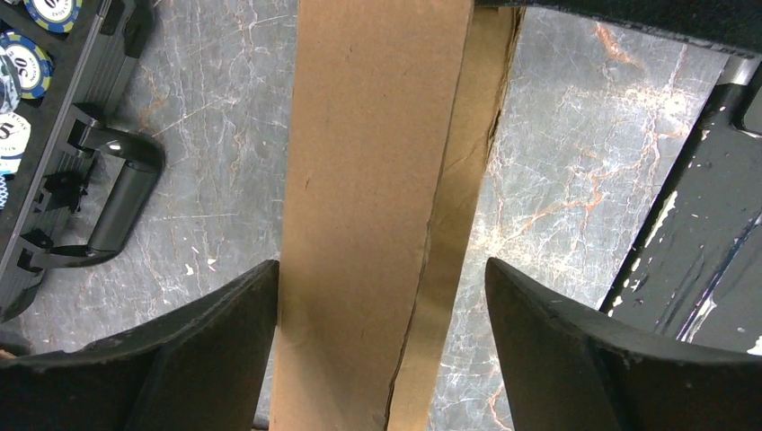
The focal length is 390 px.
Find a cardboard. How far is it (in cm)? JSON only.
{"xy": [403, 63], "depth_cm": 9.1}
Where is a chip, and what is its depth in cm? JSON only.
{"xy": [32, 63], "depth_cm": 25.4}
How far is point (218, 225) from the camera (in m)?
0.34
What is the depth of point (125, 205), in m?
0.32
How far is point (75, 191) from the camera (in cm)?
30.2
